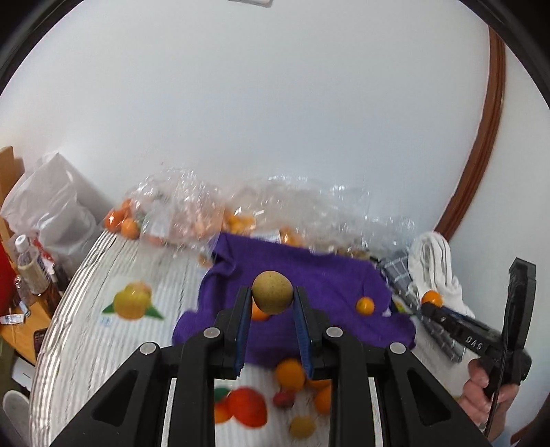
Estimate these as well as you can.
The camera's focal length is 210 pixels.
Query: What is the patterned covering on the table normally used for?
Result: It is normally used to protect and decorate the table.
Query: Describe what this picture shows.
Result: A black gripper holds a round brownish object above a table with a patterned cloth, a purple towel, several orange round items and clear plastic bags, while a hand holds another black gripper at the right.
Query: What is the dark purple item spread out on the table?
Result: It is a purple cloth that looks like a towel.
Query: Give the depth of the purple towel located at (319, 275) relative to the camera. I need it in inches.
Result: 15.5 inches
